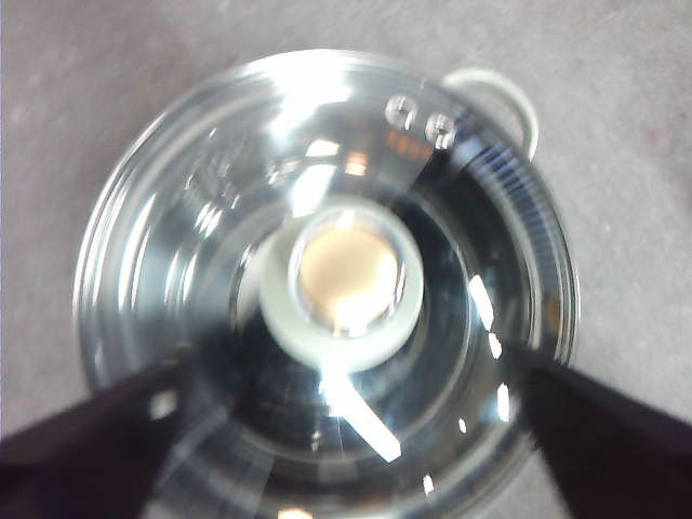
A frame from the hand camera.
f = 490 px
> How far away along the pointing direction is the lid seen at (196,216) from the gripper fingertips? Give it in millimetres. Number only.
160
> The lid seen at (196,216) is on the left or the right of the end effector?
left
